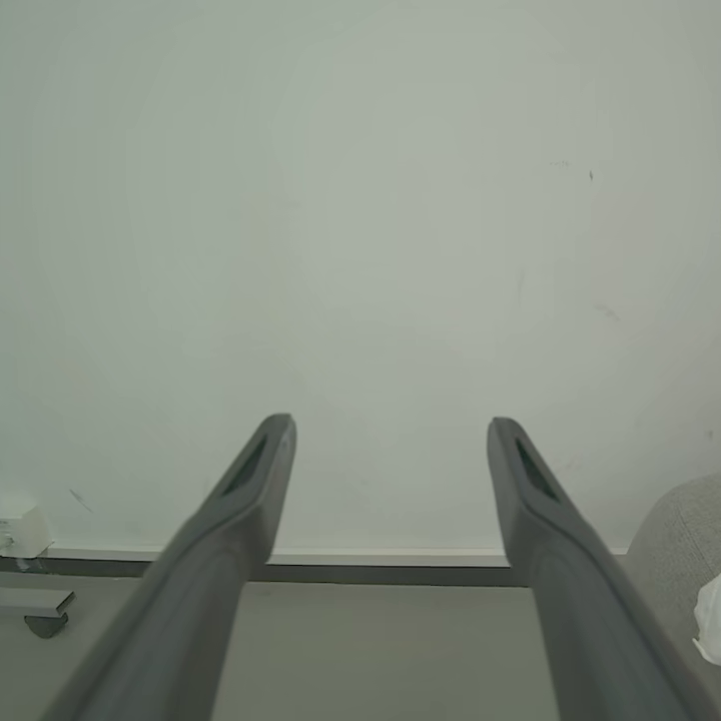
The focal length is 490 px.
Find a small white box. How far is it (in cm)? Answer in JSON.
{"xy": [18, 524], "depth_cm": 85.8}
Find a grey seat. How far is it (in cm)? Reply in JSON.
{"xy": [707, 522], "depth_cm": 37.5}
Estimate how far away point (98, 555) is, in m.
0.896
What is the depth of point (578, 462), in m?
0.677
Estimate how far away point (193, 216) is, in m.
0.638
